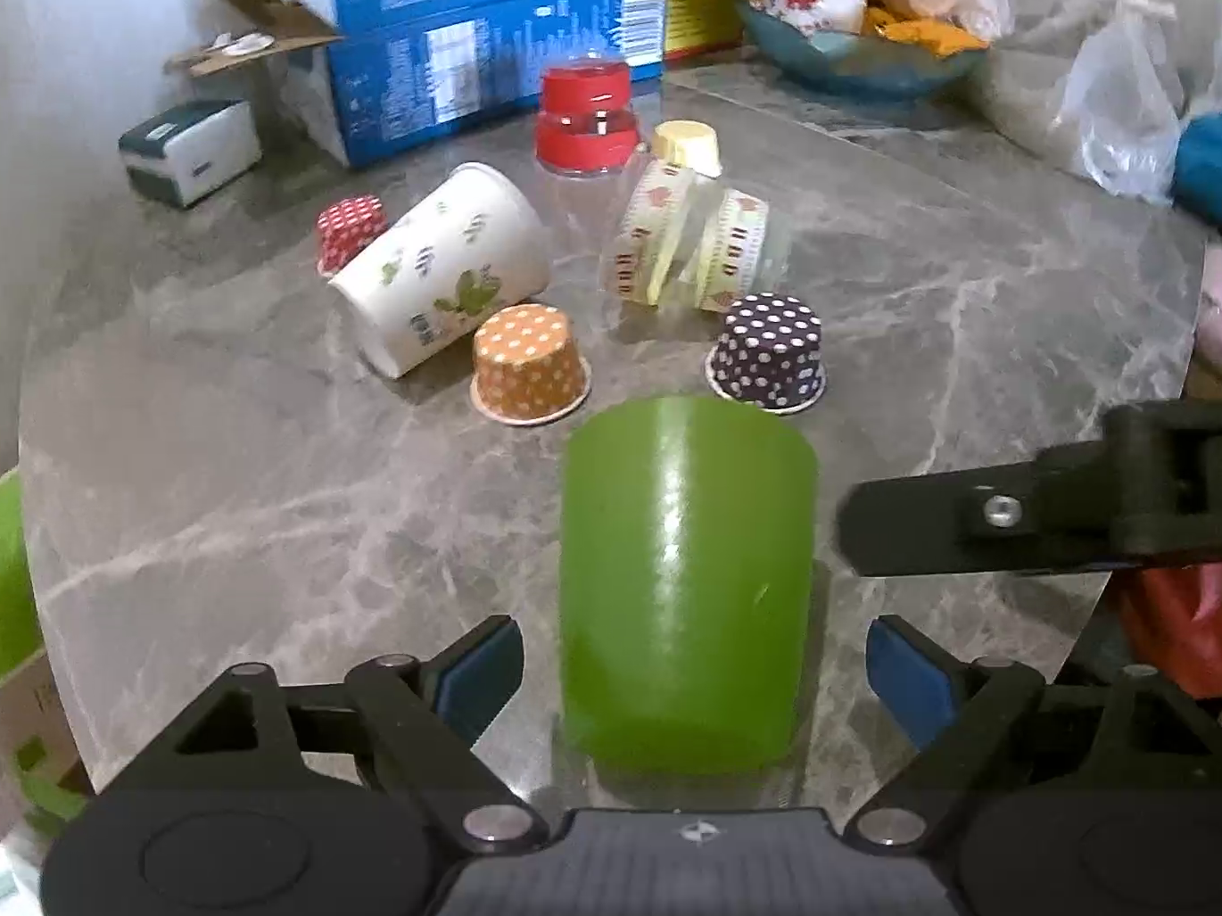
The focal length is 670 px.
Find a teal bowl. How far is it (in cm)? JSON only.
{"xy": [829, 61], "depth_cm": 47.0}
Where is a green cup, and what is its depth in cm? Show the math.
Pixel: (685, 543)
Edges: (676, 771), (694, 397)
Size in the image = √((694 - 676)² + (771 - 397)²) = 374 px
Actual size ≈ 8.6 cm
Depth = focal length × actual size / size in the image = 670 × 8.6 / 374 = 15.4 cm
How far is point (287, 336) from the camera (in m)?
0.281
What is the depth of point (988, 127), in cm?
52.2
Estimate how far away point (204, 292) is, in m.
0.307
